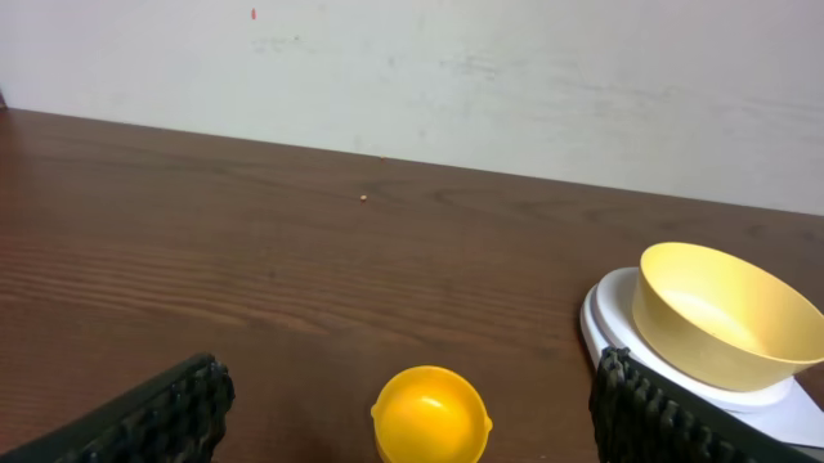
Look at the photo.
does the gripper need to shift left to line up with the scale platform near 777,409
No.
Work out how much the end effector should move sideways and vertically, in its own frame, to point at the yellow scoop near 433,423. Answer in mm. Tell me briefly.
You'd move 11 millimetres to the right and 147 millimetres down.
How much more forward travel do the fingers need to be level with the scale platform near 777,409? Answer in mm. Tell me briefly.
130 millimetres more.
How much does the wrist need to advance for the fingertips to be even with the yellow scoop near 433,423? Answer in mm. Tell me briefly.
Still 108 millimetres.
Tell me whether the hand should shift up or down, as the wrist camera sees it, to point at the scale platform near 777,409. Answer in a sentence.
Shift down, then it points at the scale platform near 777,409.
